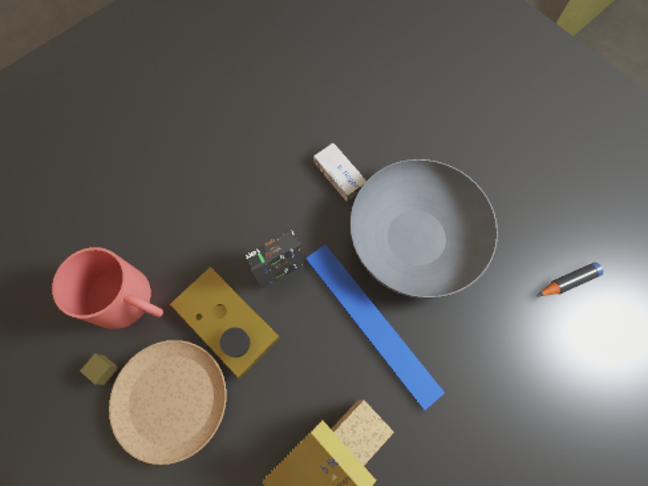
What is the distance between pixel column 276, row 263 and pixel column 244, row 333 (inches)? 4
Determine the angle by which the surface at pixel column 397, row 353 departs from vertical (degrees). 90
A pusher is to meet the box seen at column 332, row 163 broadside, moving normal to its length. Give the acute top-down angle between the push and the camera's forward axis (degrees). 53
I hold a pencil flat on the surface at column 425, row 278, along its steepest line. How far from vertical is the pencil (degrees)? 65
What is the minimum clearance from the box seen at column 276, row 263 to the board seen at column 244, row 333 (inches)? 1
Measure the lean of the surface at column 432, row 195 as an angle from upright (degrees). 63
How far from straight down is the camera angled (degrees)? 18
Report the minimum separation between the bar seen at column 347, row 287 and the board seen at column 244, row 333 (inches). 3
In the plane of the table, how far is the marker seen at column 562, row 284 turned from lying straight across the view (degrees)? 23
